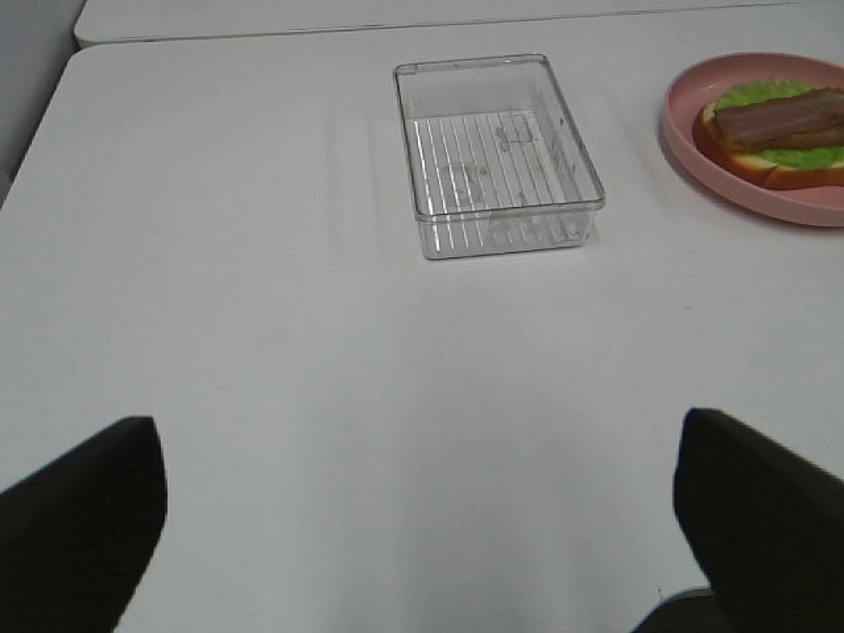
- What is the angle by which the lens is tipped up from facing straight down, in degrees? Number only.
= 38
